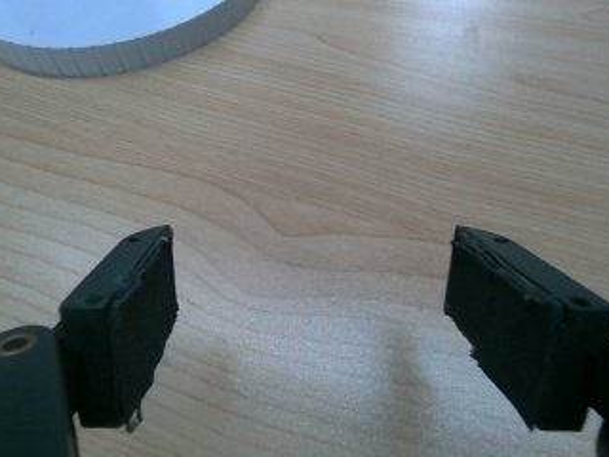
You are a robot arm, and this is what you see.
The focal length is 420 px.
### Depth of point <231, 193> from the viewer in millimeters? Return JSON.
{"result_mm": 155}

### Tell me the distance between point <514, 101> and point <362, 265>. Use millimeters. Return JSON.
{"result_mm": 104}

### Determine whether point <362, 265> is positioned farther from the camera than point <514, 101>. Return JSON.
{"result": false}

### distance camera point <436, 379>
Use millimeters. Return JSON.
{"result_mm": 123}

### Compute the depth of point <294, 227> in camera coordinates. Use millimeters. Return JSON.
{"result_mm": 148}

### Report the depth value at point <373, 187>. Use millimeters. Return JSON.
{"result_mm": 157}

